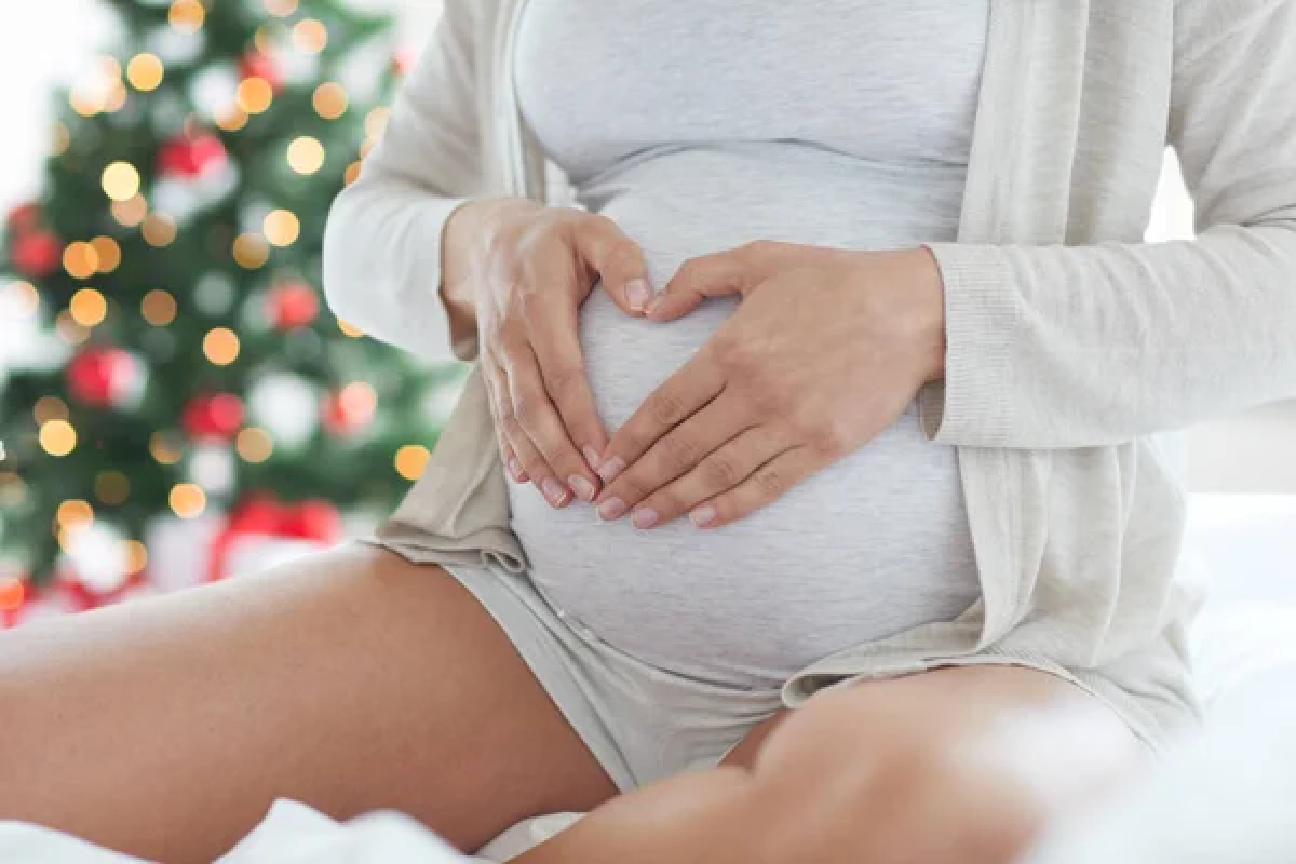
<question>What's the distance to the gray shorts from the camera position, in inches? Use a full sentence.</question>
<answer>From the lens, the gray shorts is about 46.5 in away.</answer>
